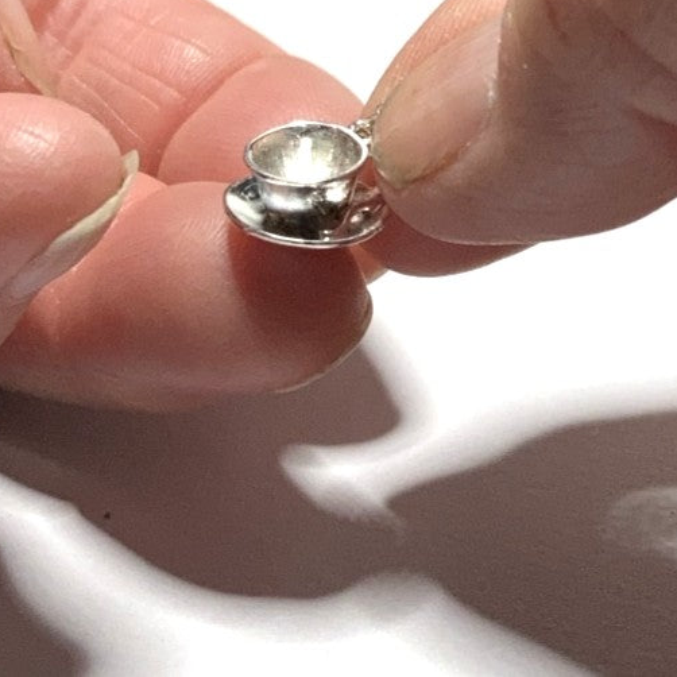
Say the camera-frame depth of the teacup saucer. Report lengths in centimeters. Around 17.0 cm.
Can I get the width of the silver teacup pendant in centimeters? Around 1.2 cm.
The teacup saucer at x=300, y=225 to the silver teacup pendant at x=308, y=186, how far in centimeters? Around 0.3 cm.
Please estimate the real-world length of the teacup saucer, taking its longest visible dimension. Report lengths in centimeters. Around 1.3 cm.
